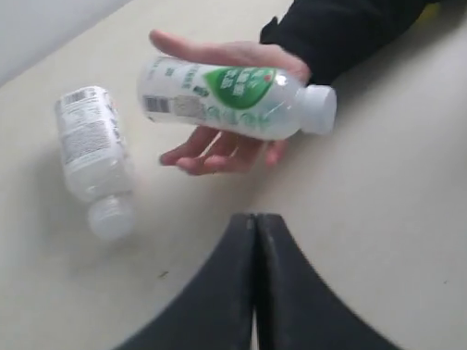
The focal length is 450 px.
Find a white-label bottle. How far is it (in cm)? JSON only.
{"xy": [262, 103], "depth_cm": 33.9}
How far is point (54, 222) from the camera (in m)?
0.483
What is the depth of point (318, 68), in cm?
45.9
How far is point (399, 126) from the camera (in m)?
0.502
